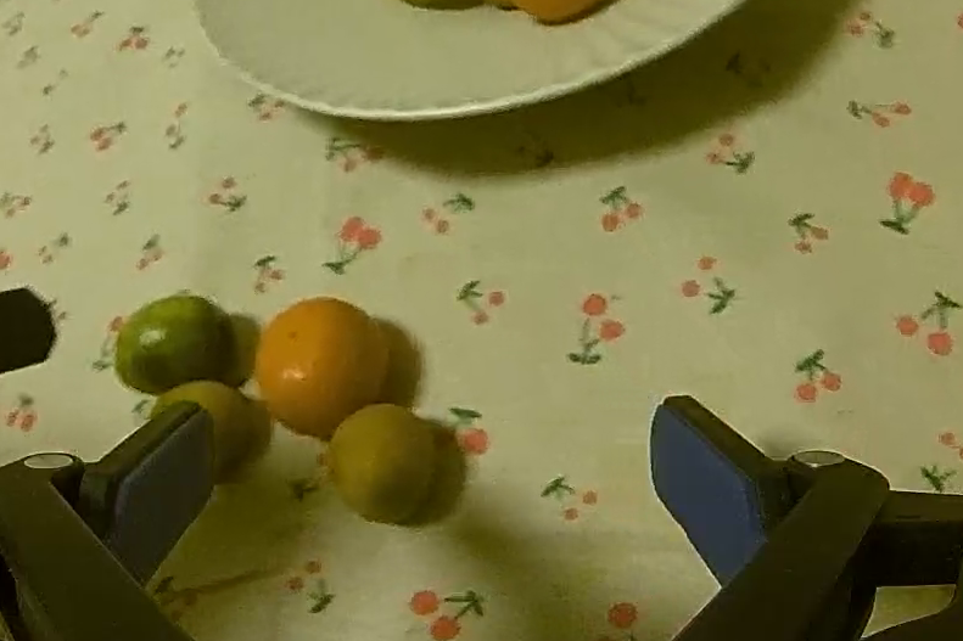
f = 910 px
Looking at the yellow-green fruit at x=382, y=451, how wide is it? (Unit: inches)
1.0

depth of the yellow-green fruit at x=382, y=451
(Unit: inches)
7.8

